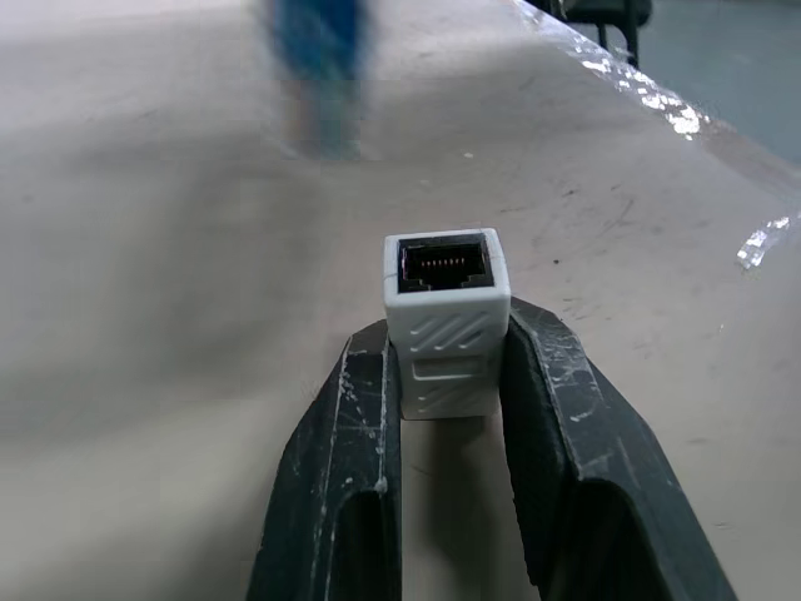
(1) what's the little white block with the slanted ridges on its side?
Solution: it looks like an ethernet coupler, with a network socket in the end.
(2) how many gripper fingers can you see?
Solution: there are two gripper fingers.
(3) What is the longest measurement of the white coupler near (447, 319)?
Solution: 3.6 centimetres.
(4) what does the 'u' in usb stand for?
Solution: universal
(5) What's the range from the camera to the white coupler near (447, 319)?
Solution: 8.0 centimetres.
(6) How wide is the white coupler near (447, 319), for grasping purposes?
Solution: 1.9 centimetres.
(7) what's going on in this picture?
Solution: a dark, scratched gripper is holding a small white ethernet coupler over a pale, scuffed surface, with a blurry blue thing behind it.
